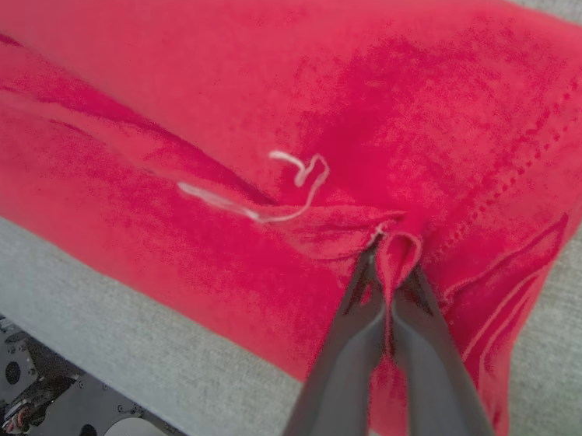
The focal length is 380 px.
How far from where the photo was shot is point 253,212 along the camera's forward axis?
0.378 feet

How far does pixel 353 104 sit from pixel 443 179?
3.1 cm

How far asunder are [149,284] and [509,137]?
0.121 m

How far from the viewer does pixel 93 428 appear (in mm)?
453

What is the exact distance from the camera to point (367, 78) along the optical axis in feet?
0.321

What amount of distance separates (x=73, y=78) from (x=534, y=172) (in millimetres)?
149

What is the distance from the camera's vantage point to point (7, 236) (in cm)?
19.1

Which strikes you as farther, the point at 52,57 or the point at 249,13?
the point at 52,57

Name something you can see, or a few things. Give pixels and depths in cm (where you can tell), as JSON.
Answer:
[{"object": "stitched hem", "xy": [536, 144], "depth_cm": 8.1}, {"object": "loose pale thread", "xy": [257, 217]}]

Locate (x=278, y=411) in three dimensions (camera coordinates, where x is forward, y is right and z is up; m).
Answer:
(0.129, -0.004, -0.064)

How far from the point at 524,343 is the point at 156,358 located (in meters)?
0.129

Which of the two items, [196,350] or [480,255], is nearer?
[480,255]

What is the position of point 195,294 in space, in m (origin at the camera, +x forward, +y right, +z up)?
(0.130, -0.030, -0.025)

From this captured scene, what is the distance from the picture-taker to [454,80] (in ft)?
0.295

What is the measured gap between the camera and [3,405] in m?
0.490

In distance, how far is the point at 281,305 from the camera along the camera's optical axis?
11.6 cm

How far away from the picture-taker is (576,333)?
0.277 ft

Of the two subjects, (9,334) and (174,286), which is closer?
(174,286)
